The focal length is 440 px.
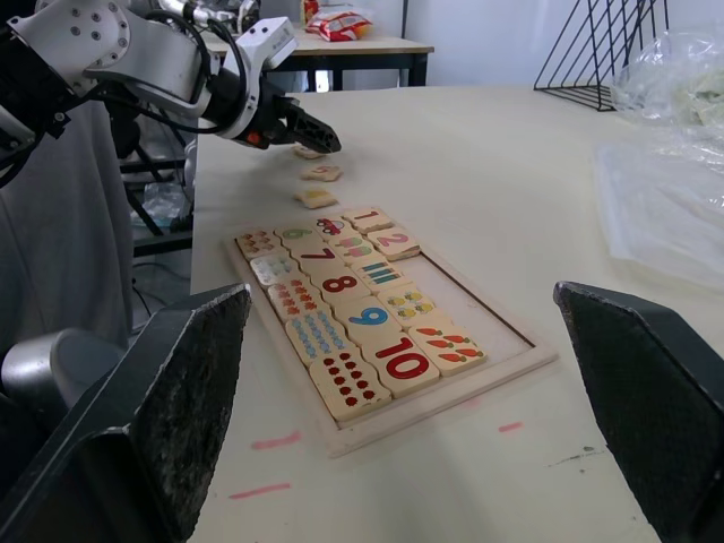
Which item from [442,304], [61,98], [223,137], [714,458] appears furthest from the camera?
[223,137]

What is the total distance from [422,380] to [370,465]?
0.154 feet

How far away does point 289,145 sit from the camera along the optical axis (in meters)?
0.53

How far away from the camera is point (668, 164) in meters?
0.44

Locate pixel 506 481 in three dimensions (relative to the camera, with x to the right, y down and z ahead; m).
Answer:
(0.056, 0.082, 0.167)

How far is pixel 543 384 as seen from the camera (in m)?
0.21

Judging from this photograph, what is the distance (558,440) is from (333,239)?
195mm

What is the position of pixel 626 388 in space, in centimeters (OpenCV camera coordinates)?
(4.6, 2.1, 7.6)

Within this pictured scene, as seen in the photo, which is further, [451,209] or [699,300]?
[451,209]

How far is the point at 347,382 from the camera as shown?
203mm

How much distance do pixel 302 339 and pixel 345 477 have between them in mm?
77

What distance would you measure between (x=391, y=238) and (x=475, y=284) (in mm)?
72

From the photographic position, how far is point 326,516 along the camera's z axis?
156mm

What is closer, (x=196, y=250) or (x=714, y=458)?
(x=714, y=458)

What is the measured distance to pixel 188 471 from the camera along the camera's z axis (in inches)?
2.66

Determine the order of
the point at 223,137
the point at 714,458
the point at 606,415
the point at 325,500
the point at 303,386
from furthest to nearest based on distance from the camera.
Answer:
the point at 223,137 → the point at 303,386 → the point at 325,500 → the point at 606,415 → the point at 714,458

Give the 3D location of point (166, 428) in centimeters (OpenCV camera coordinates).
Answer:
(-2.7, 2.3, 6.2)

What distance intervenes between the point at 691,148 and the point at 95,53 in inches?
22.35

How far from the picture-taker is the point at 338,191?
410 mm

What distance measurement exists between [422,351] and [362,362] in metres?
0.03

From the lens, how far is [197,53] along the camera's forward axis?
1.150 feet

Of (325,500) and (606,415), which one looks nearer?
(606,415)

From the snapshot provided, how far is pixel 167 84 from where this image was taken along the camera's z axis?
1.099 ft
